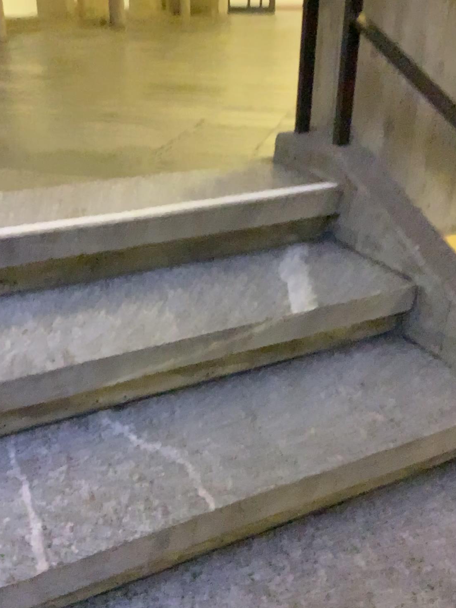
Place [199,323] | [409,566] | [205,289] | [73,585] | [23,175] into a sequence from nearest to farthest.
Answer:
[73,585], [409,566], [199,323], [205,289], [23,175]

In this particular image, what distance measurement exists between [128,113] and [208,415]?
5.93 ft

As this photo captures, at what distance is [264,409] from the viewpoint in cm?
138

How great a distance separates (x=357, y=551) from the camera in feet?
4.03

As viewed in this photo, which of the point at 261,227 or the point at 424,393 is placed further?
the point at 261,227

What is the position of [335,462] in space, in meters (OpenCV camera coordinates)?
(0.20, 0.30, 1.25)

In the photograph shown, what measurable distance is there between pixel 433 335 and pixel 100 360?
2.64 feet

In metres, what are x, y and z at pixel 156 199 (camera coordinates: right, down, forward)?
(-0.18, -0.26, 1.67)

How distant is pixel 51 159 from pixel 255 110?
1121 mm

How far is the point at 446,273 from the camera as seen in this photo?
5.04 ft

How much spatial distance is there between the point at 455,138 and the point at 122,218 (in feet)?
2.85

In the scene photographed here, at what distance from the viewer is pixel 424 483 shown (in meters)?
1.40

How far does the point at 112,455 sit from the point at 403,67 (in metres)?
1.30

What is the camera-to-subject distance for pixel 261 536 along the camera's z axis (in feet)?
4.12

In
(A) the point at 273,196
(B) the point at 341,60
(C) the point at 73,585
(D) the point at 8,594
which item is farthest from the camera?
(B) the point at 341,60

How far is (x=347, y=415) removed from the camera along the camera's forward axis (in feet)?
4.48

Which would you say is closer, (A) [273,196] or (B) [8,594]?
(B) [8,594]

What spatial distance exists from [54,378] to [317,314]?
0.60 m

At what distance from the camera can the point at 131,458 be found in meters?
1.22

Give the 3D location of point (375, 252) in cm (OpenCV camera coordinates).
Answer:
(38, -13, 172)

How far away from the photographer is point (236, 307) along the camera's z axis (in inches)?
57.9

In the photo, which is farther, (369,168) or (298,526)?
(369,168)

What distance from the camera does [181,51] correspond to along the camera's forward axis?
15.6 feet
